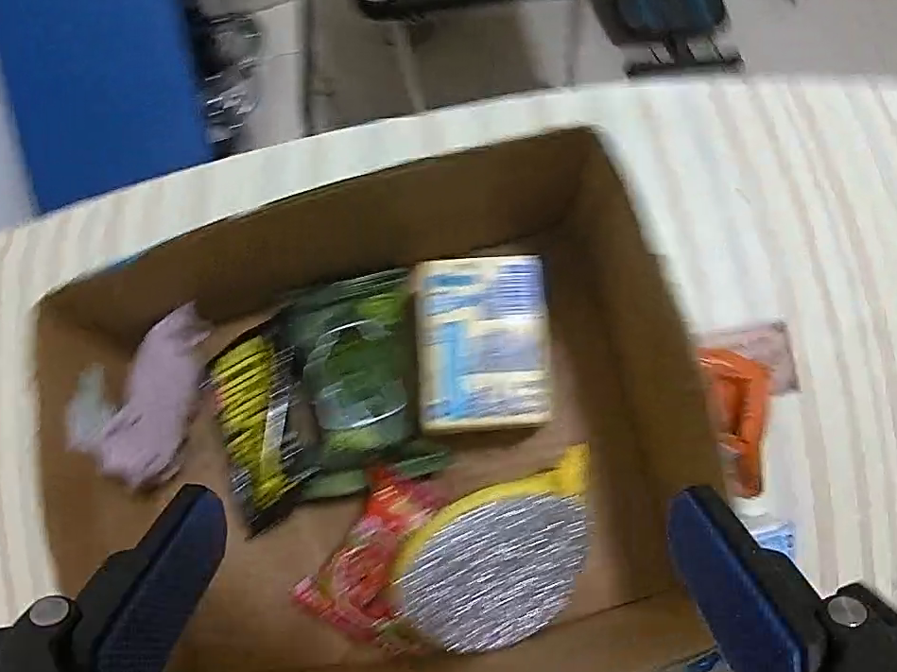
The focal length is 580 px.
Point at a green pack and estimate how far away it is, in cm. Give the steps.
Location: (360, 376)
Edges: (332, 283), (371, 461)
Apparent size = sqrt((371 - 332)^2 + (461 - 283)^2) = 182 px
Real size: about 11.1 cm
Distance from the camera = focal length * real size / apparent size = 580 * 11.1 / 182 = 35.4 cm
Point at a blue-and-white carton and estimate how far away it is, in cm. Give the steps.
Location: (485, 343)
Edges: (478, 256), (487, 430)
Apparent size = sqrt((487 - 478)^2 + (430 - 256)^2) = 174 px
Real size: about 9.7 cm
Distance from the camera = focal length * real size / apparent size = 580 * 9.7 / 174 = 32.3 cm
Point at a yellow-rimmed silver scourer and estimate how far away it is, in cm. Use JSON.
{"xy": [492, 584], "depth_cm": 27.1}
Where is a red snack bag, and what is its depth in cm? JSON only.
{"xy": [360, 575], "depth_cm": 31.6}
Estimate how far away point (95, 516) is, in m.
0.298
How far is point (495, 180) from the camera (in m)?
0.319
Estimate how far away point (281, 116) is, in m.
0.775
